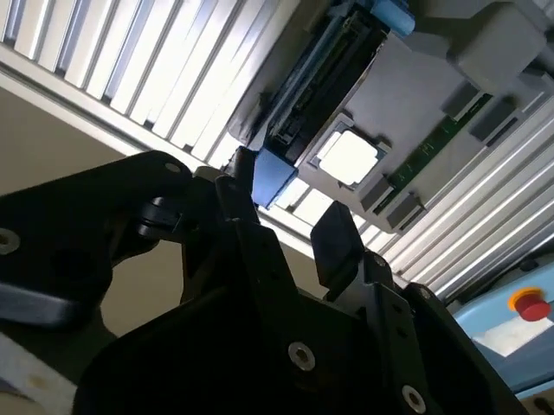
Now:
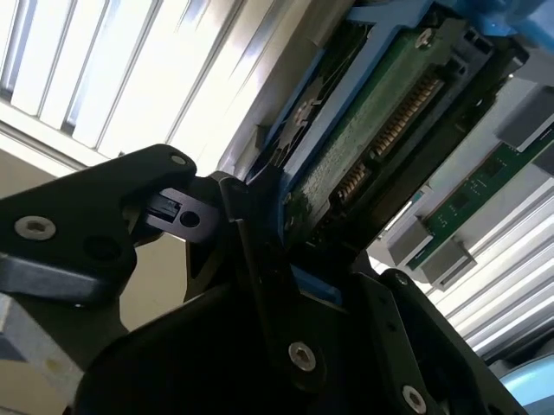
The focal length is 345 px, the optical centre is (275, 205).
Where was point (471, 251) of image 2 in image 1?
[428, 204]
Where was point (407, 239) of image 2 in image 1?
[374, 191]
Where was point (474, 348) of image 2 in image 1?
[436, 293]
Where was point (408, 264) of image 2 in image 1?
[374, 211]
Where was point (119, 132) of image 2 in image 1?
[145, 103]
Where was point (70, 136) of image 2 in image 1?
[107, 105]
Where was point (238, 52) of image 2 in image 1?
[239, 39]
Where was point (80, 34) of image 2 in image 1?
[119, 25]
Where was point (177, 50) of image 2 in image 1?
[192, 38]
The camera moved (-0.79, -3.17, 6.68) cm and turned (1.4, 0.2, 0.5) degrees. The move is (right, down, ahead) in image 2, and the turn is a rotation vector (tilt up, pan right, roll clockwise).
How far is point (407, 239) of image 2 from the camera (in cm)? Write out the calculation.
Same point in image 1: (374, 191)
Lens distortion: small
Corrected for the turn = (374, 191) rotated by (-1.4, -0.2, -0.5) degrees = (373, 199)
Parallax in y = 199 - 239 = -40 px
Pixels from centre = 199 - 205 = -6 px
Depth = (focal length × move down - pixels from centre × move ahead) / parallax = (345 × (-3.17) - (-6) × 6.68) / (-40) = (-1093.65 - (-40.08)) / (-40) = -1053.57 / (-40) = 26.3 cm
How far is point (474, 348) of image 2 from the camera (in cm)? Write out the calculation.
Same point in image 1: (436, 293)
Lens distortion: small
Corrected for the turn = (436, 293) rotated by (-1.4, -0.2, -0.5) degrees = (436, 300)
Parallax in y = 300 - 348 = -48 px
Pixels from centre = 300 - 205 = 95 px
Depth = (focal length × move down - pixels from centre × move ahead) / parallax = (345 × (-3.17) - 95 × 6.68) / (-48) = (-1093.65 - 634.6) / (-48) = -1728.25 / (-48) = 36.0 cm
